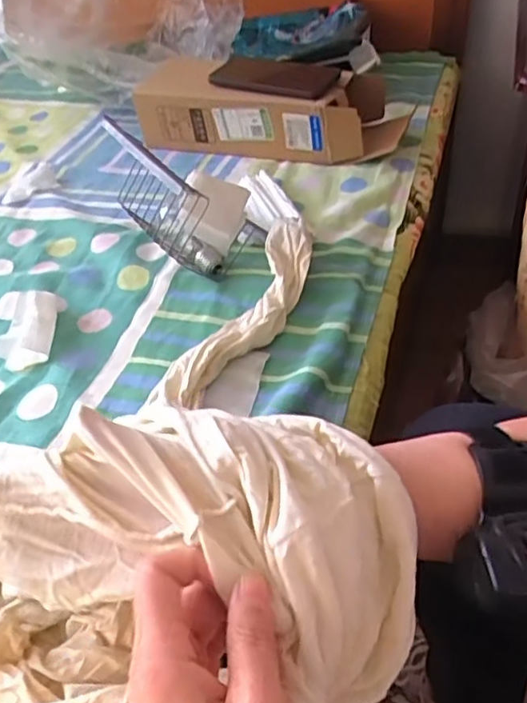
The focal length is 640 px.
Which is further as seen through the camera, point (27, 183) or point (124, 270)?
point (27, 183)

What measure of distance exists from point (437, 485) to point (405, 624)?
71 mm

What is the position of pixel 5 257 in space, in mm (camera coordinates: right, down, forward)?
(-297, -109, 726)

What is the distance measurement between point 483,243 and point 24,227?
3.247ft

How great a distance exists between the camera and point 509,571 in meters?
0.303

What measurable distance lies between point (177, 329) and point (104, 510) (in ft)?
1.034

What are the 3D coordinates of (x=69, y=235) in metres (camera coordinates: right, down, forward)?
(-0.227, -0.136, 0.741)

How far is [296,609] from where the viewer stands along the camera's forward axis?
0.907 feet

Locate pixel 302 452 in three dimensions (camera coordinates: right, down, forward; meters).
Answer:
(0.019, 0.049, 0.316)

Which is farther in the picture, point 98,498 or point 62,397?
point 62,397

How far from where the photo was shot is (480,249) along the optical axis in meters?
1.396

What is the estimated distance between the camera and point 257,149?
2.805 feet

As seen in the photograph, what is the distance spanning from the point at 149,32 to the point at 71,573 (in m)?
0.876

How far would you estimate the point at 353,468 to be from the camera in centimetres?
32.7

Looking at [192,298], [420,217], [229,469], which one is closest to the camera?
[229,469]

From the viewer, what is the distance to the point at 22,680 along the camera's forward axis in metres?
0.345

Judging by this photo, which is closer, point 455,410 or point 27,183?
point 455,410

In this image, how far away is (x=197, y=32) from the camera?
0.919 meters

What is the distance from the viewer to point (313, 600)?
10.99 inches

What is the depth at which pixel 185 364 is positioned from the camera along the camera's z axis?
1.780 feet

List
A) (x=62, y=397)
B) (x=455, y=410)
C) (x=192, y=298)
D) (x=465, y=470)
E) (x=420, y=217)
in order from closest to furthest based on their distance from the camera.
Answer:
(x=465, y=470) → (x=455, y=410) → (x=62, y=397) → (x=192, y=298) → (x=420, y=217)

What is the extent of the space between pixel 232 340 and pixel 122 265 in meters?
0.193

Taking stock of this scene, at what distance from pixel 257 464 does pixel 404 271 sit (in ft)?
1.469
